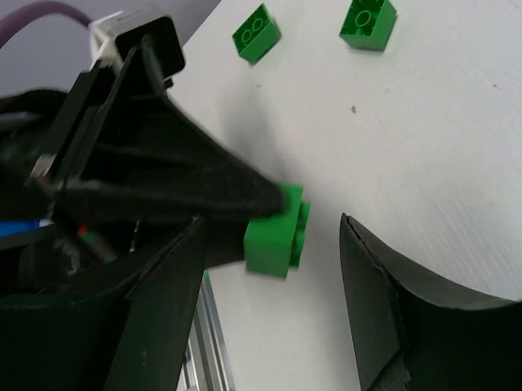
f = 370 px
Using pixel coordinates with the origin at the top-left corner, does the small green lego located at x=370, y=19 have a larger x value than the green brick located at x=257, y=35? yes
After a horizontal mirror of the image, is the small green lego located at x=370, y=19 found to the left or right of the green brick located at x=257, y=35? left
